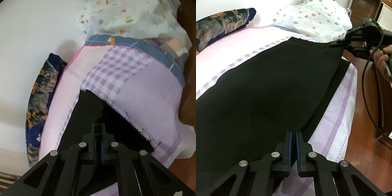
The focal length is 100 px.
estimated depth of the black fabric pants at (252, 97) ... 0.149 metres.
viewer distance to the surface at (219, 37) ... 0.304 metres.
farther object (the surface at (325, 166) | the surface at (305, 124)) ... The surface at (305, 124).
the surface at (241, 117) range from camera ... 0.129 metres.
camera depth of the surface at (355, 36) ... 0.190 metres.
